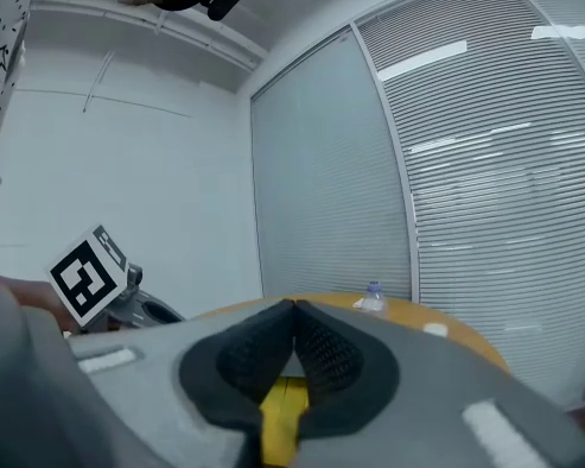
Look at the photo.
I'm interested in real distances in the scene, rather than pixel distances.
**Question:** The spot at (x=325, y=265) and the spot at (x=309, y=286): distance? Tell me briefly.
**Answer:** Around 20 cm, point to point.

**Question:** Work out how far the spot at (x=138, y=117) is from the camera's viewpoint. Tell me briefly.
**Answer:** Somewhere near 96 cm.

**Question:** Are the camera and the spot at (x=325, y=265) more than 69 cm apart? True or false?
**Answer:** true

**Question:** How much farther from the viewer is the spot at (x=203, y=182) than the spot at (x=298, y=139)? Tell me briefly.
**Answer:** About 25 cm.

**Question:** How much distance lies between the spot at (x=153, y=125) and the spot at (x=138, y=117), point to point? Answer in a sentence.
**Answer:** They're about 15 cm apart.

